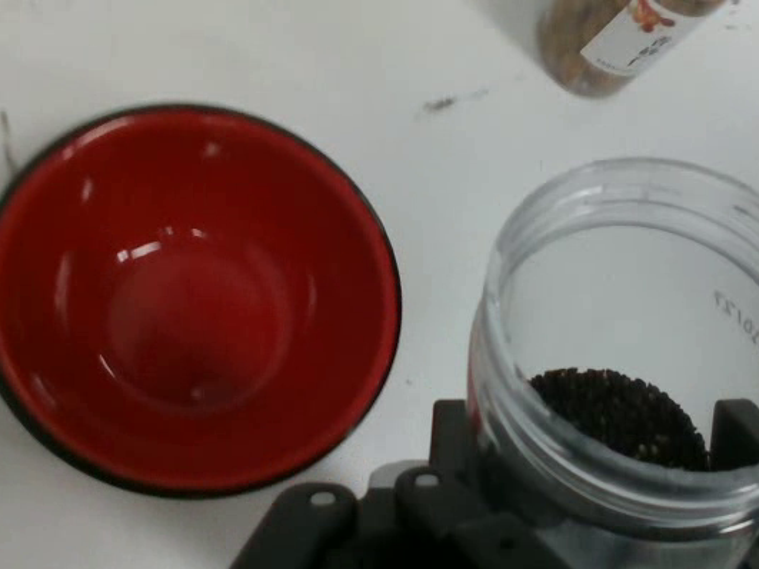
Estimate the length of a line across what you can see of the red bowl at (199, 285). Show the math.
Real span ≈ 15.2 cm
Edge pixels: (198, 106), (198, 495)
Span in the image = 495 - 106 = 389 px
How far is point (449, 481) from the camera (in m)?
0.142
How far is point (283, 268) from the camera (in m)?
0.397
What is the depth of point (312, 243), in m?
0.385
